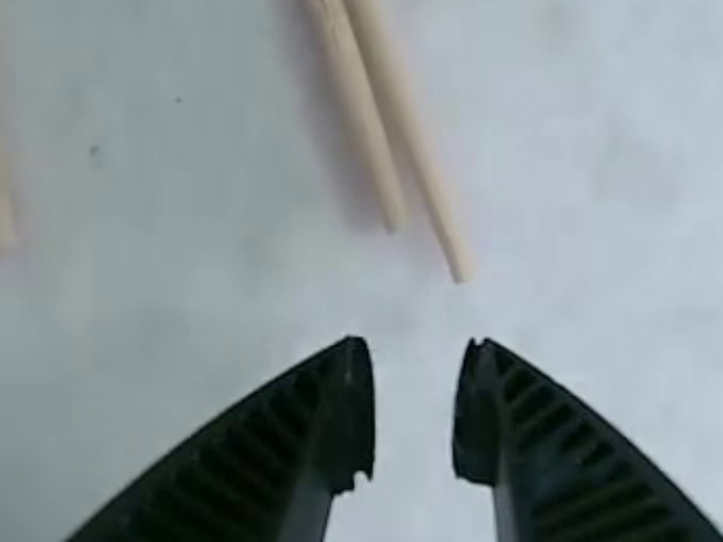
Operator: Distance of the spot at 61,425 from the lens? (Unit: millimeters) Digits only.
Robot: 157
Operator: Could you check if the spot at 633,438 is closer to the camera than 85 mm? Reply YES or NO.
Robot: NO
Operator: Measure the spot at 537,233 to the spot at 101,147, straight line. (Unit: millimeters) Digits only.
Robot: 75
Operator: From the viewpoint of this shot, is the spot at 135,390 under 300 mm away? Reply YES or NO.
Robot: YES
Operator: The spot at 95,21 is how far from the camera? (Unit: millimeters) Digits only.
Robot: 157
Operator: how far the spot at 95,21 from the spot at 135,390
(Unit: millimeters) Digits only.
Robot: 60
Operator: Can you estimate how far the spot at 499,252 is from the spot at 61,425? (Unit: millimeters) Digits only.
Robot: 78
